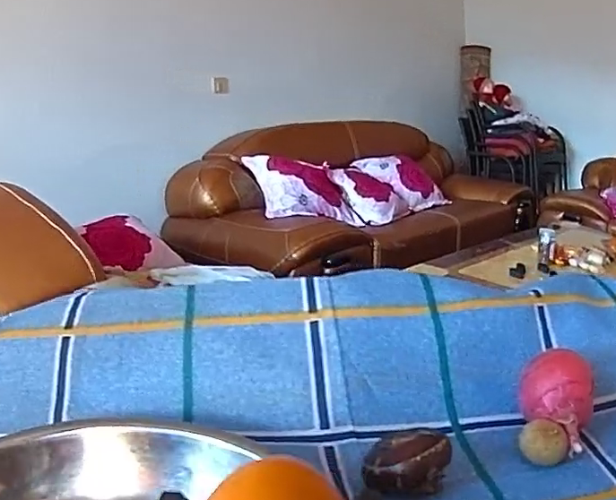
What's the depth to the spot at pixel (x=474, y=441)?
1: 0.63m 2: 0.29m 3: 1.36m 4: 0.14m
2
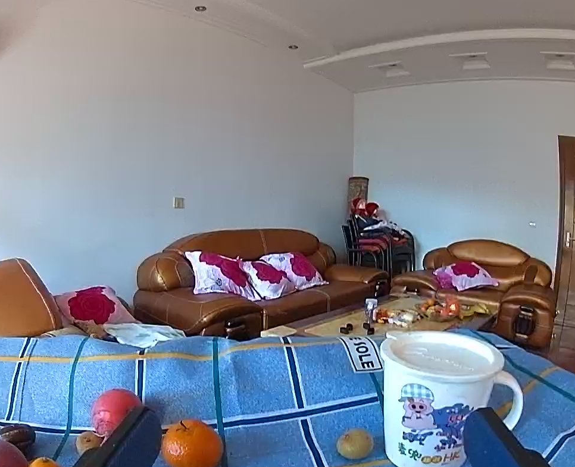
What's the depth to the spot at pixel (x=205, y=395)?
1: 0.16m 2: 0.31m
2
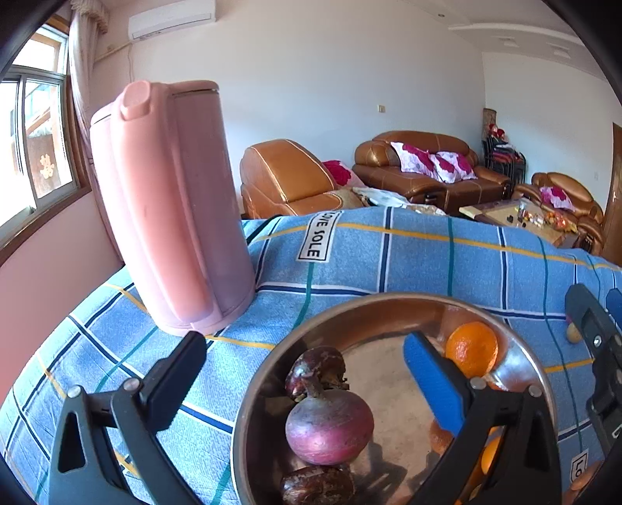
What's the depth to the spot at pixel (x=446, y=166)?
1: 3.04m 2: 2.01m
2
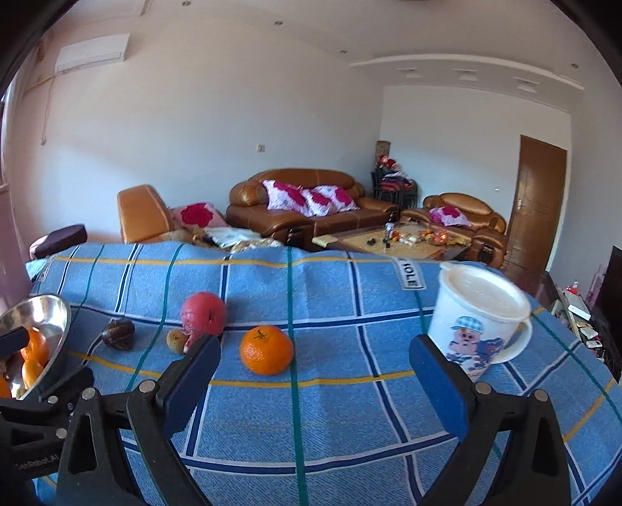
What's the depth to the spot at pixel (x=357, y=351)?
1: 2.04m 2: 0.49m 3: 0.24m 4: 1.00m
3
